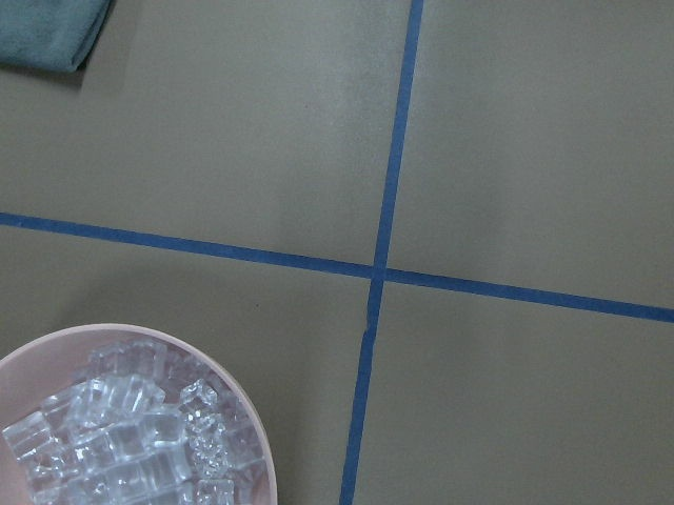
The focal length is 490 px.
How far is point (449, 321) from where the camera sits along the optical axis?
37.5 cm

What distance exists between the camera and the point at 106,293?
0.383m

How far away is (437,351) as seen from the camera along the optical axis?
372 mm

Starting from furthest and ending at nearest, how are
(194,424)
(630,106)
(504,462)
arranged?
(630,106), (504,462), (194,424)

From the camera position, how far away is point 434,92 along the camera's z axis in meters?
0.398

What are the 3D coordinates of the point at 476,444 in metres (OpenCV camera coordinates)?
(0.103, 0.145, 0.363)

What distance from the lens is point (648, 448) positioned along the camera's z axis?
36.0 cm

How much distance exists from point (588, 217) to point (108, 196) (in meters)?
0.382

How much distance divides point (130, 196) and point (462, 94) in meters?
0.282

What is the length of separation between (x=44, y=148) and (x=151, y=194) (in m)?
0.098

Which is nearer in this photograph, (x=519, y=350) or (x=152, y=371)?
(x=152, y=371)

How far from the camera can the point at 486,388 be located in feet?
1.207

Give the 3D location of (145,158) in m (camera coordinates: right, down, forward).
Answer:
(-0.157, -0.075, 0.396)

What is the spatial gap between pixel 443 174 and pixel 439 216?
3.4 centimetres

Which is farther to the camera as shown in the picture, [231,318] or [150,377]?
[231,318]

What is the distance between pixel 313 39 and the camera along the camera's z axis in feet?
1.332

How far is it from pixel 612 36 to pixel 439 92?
0.496 feet

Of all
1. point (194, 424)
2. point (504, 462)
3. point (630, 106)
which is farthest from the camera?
point (630, 106)

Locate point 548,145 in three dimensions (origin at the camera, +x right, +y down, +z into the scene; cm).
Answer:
(16.8, -8.4, 39.0)

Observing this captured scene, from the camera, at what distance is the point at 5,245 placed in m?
0.390

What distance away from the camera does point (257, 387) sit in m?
0.371

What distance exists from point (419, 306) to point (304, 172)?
0.461 ft

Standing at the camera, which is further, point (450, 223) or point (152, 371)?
point (450, 223)
